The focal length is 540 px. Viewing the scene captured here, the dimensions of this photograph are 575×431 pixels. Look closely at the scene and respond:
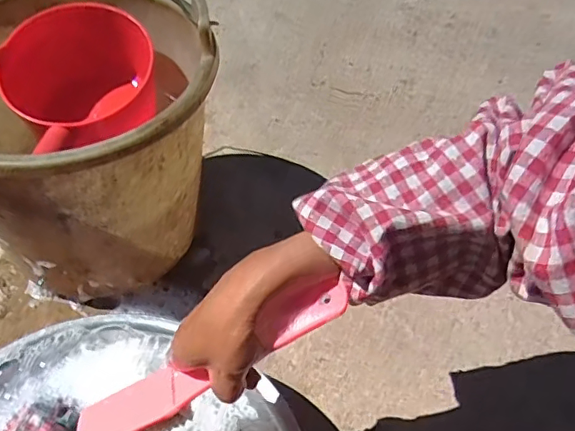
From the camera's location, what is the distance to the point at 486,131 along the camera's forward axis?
344 mm

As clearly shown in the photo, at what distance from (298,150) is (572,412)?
52.3cm

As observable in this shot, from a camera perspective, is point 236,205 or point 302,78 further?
point 302,78

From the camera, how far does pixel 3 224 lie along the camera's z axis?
0.547m

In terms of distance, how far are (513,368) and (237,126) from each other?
0.562 m

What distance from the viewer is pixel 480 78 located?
1.053 meters

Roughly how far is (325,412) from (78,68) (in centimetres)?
54.1

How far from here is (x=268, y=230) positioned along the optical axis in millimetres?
769

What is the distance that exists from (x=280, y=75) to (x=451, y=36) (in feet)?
1.204

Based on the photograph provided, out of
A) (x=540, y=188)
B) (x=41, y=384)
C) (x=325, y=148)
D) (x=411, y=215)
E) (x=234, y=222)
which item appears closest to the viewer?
(x=540, y=188)

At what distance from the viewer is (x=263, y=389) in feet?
1.704

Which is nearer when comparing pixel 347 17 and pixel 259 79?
pixel 259 79

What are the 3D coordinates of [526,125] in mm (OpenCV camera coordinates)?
(134, -51, 323)

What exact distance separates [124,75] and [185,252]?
0.824 feet

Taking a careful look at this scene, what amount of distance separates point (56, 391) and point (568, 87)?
503 mm

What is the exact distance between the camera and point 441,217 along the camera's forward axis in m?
0.331

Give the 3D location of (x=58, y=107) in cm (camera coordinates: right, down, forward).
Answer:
(-32.4, -15.3, 74.6)

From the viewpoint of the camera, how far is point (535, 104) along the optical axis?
1.100ft

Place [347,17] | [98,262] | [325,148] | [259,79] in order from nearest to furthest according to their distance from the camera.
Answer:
[98,262] < [325,148] < [259,79] < [347,17]

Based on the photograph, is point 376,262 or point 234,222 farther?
point 234,222

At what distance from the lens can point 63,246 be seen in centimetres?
56.3

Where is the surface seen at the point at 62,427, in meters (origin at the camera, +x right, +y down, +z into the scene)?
(-0.218, 0.206, 0.496)

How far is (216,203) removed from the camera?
2.588 ft
